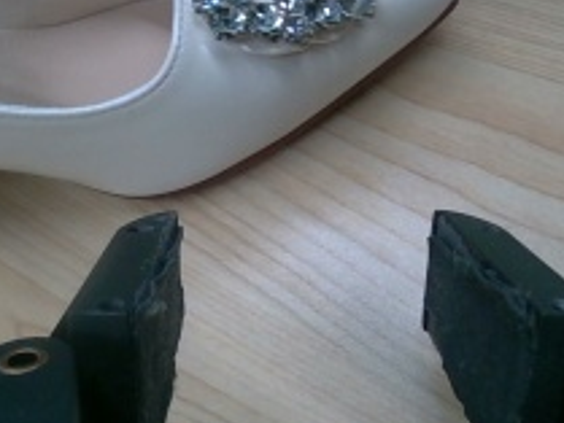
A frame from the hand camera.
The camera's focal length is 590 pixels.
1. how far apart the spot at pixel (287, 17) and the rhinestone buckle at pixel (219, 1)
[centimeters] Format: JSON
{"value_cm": 1.5}
